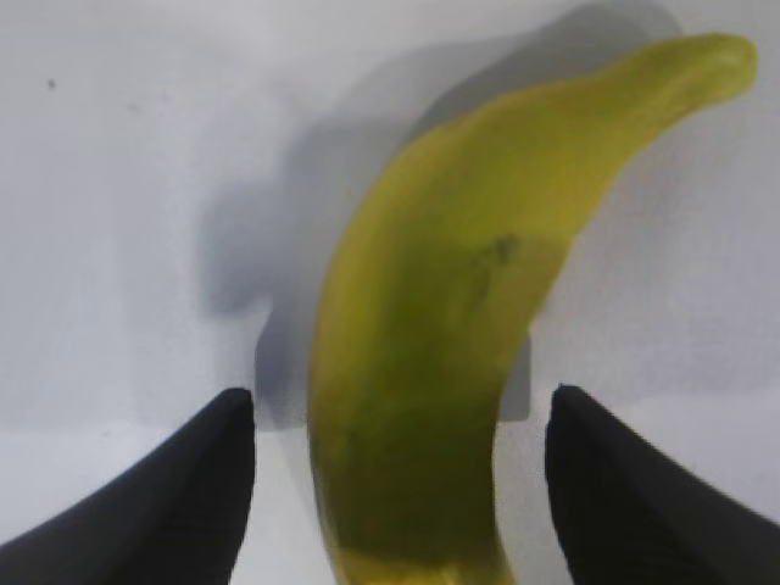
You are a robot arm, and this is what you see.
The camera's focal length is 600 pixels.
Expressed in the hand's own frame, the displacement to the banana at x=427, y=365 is 0.3 centimetres right, 2.8 centimetres up and 2.2 centimetres back.
